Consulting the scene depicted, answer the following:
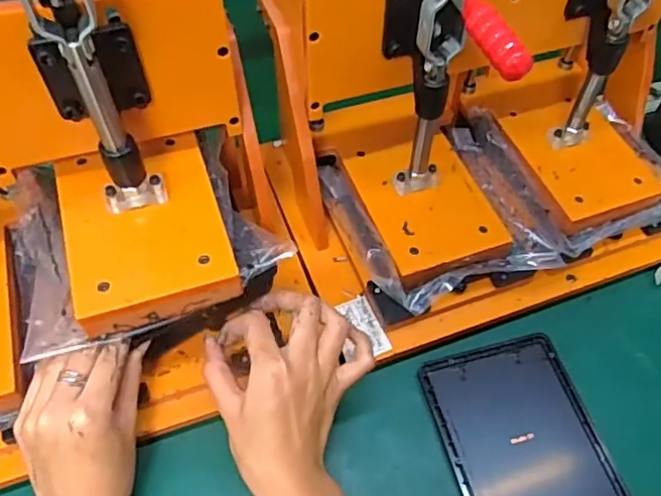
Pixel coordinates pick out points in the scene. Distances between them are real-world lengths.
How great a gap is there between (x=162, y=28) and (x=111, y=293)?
0.548 ft

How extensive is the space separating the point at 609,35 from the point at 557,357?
0.261m

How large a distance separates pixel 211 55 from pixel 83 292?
0.173 meters

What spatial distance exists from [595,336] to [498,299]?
93 mm

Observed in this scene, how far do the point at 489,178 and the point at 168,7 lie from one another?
0.312 metres

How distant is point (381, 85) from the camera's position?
460 mm

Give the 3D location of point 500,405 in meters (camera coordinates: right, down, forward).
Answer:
(0.136, 0.126, 0.466)

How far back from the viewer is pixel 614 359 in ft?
1.638

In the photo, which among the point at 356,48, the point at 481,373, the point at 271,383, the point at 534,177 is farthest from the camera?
the point at 534,177

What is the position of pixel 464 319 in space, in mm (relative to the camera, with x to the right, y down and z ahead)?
(113, 60, 495)

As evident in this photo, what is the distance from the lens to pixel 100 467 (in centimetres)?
37.5

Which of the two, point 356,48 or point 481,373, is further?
point 481,373

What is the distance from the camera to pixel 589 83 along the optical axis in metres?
0.502

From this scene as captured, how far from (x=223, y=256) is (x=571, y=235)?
30.0cm

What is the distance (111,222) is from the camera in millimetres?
421

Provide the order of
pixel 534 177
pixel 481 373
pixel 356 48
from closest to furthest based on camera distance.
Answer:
pixel 356 48, pixel 481 373, pixel 534 177

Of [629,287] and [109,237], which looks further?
[629,287]

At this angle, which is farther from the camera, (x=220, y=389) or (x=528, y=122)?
(x=528, y=122)

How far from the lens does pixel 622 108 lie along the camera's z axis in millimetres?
577

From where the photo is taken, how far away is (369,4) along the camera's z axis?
1.332 ft

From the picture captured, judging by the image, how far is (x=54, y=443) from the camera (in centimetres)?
36.9

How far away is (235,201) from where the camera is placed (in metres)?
0.556

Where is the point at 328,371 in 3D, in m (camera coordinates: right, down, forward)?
(-0.001, 0.084, 0.404)
